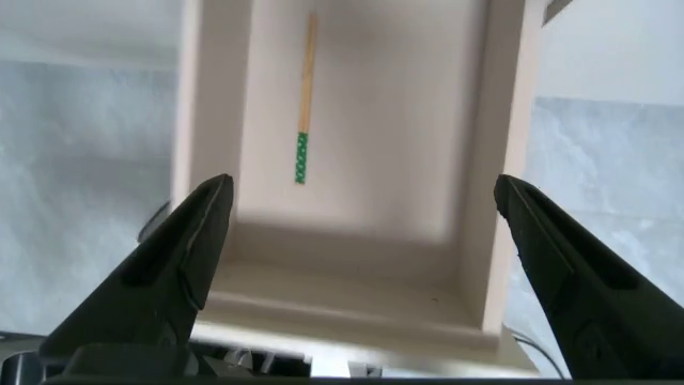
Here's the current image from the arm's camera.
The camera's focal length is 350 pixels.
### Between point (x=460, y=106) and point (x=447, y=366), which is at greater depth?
Point (x=460, y=106).

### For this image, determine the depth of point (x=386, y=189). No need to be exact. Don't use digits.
Fifty centimetres.

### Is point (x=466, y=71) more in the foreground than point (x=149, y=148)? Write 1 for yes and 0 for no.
1

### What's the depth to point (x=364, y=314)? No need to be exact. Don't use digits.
Forty centimetres.

